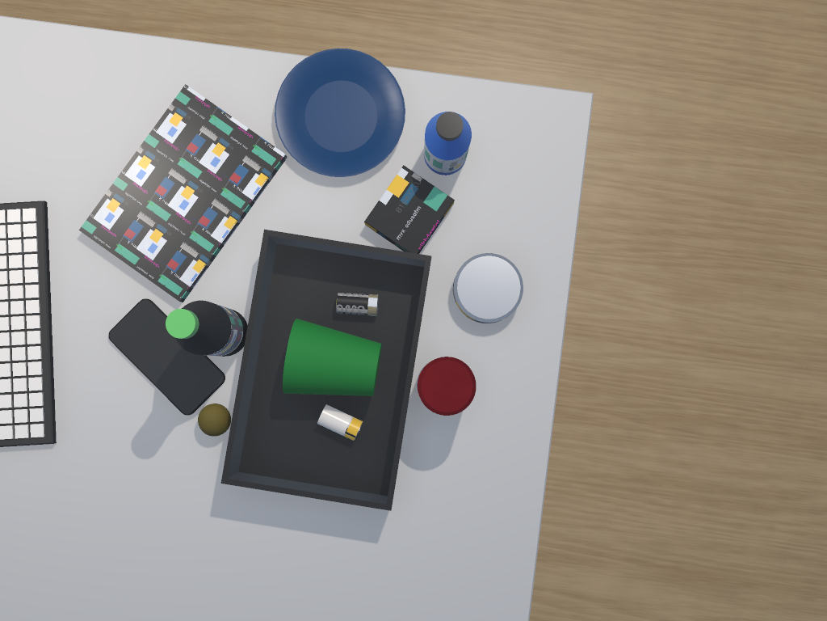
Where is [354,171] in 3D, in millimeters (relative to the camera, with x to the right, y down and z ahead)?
(-73, -172, 1192)

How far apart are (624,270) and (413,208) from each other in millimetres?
751

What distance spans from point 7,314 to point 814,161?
4.744ft

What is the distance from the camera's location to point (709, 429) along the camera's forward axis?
1797 mm

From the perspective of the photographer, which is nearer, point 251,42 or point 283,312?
point 283,312

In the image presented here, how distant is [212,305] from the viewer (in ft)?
3.474

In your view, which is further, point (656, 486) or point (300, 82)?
point (656, 486)

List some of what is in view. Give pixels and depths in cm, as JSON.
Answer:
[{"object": "bottle", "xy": [447, 142], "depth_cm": 109.0}]

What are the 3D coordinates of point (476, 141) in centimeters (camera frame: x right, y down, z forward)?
(8.0, -21.3, 121.6)

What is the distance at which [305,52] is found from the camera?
1839mm

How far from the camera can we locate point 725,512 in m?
1.788

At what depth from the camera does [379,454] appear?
3.899 feet

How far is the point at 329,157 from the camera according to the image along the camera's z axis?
1205mm

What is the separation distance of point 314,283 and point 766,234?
39.81 inches

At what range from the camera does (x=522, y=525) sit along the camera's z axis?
3.893 ft

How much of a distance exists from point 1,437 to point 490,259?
63.5 cm

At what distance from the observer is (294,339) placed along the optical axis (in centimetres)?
111.2

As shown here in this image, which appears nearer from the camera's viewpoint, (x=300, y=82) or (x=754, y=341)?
(x=300, y=82)
